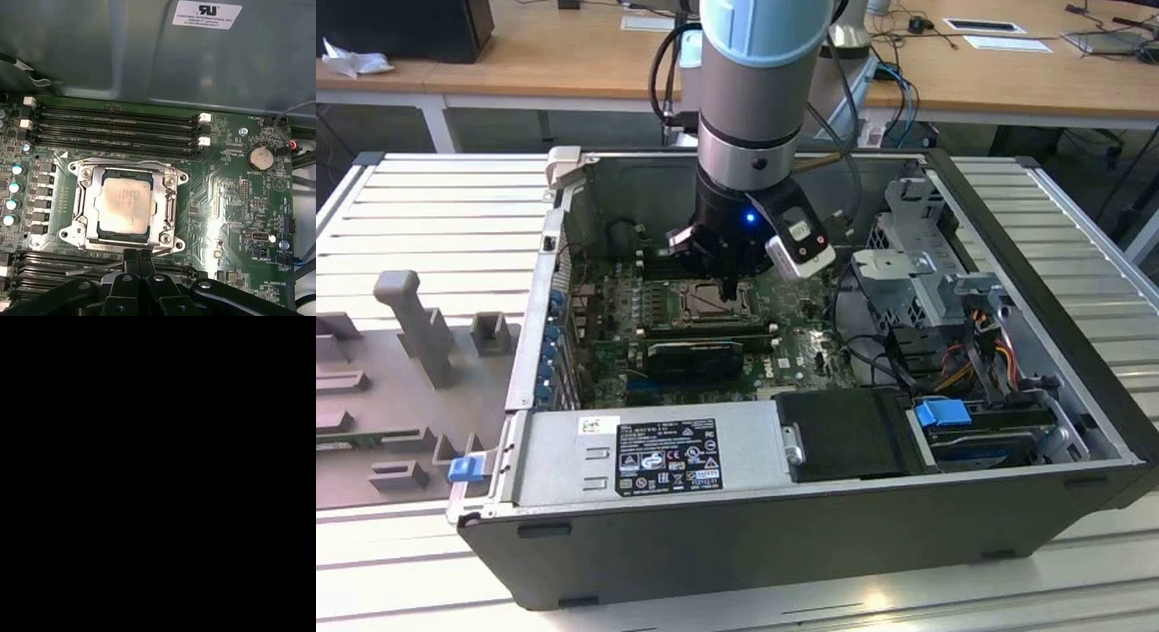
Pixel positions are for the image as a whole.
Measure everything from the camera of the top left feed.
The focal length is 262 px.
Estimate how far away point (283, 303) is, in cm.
20.7
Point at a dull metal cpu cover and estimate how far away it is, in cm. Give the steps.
Pixel: (170, 201)
Endpoints: (73, 202), (176, 209)
Size in pixels = √((176 - 73)² + (209 - 202)²) = 103 px
Physical size ≈ 8.4 cm
Depth = focal length × physical size / size in pixels = 262 × 8.4 / 103 = 21.4 cm
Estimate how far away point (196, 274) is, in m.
0.202
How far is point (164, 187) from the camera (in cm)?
21.5
